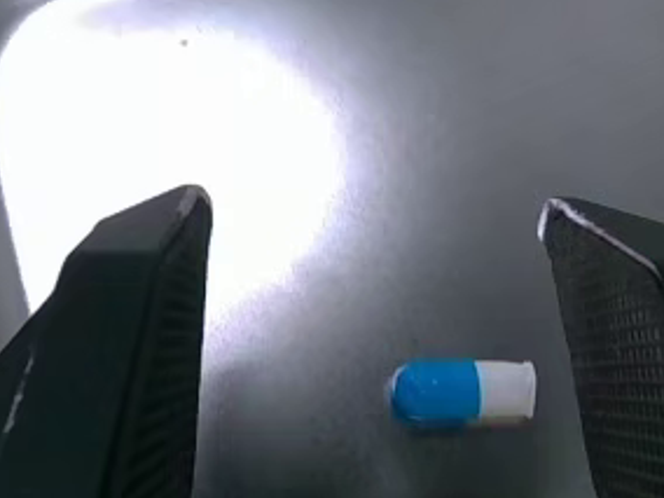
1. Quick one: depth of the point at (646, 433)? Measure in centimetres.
7.9
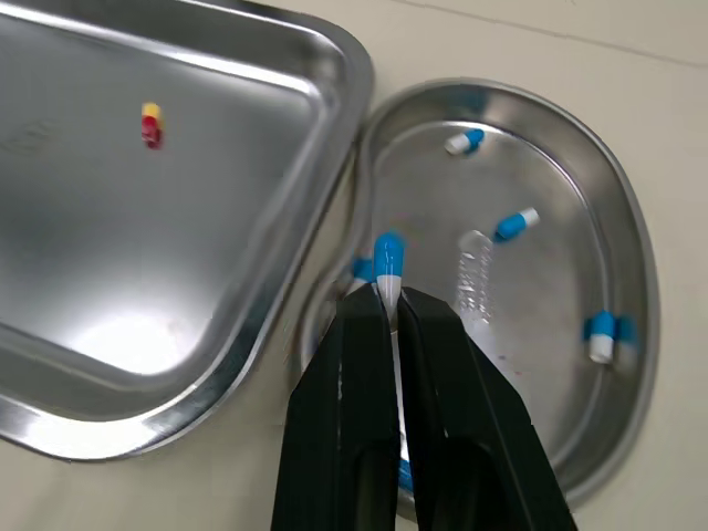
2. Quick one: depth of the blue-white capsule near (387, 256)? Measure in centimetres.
10.8
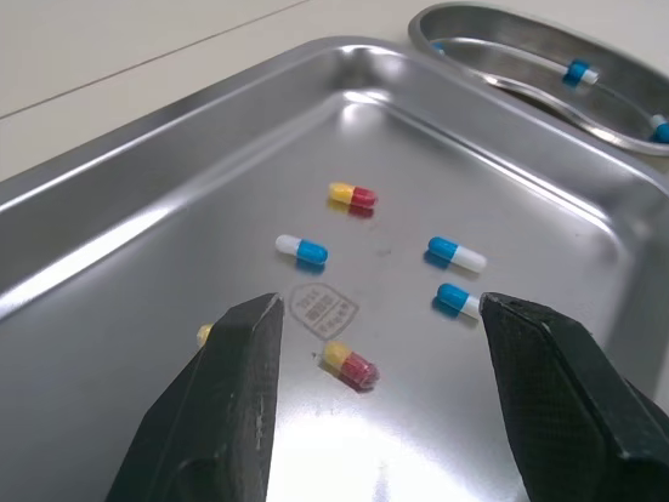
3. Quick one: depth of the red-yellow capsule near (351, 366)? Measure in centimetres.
15.4
